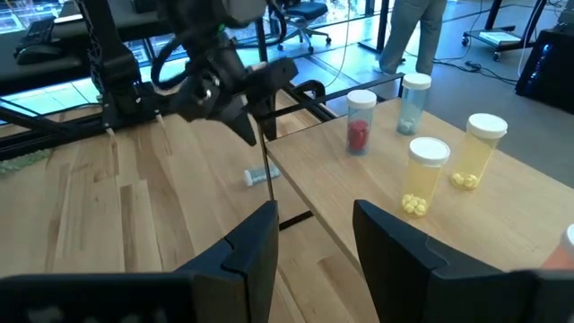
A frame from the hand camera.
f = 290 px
the white-capped blue bottle at (417, 81) end-to-end length - 6 cm
the yellow bottle at (487, 126) longest visible dimension - 7 cm
est. distance the white-capped blue bottle at (417, 81) to the cap at (429, 151) - 12 cm
